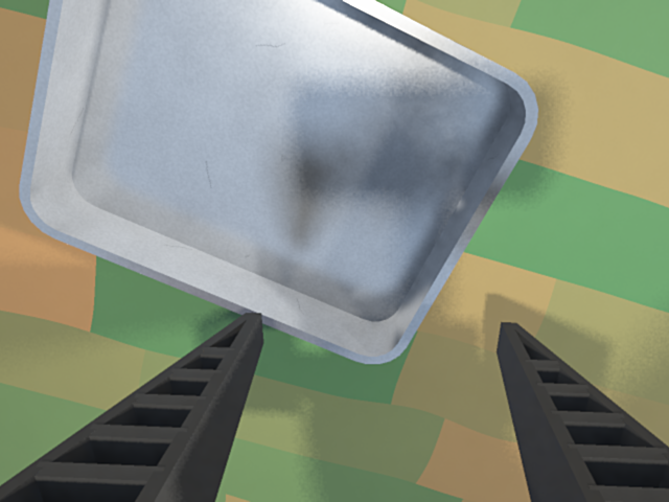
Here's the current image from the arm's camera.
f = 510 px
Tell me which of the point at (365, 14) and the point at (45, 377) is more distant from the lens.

Of the two, the point at (365, 14) and the point at (45, 377), the farther is the point at (45, 377).

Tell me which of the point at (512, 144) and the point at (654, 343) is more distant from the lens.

Of the two, the point at (512, 144) and the point at (654, 343), the farther is the point at (654, 343).

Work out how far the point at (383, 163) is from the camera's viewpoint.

The distance between the camera and the point at (383, 163) comes out to 0.145m.

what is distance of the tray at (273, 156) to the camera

From the viewpoint of this photo, the tray at (273, 156) is 0.148m away.

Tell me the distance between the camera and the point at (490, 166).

The distance between the camera and the point at (490, 166) comes out to 0.131m.

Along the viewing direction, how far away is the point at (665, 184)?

From the viewpoint of this photo, the point at (665, 184) is 0.140m away.

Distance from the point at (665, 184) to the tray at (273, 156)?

In the real scene, the tray at (273, 156) and the point at (665, 184) are separated by 0.112m, point to point.

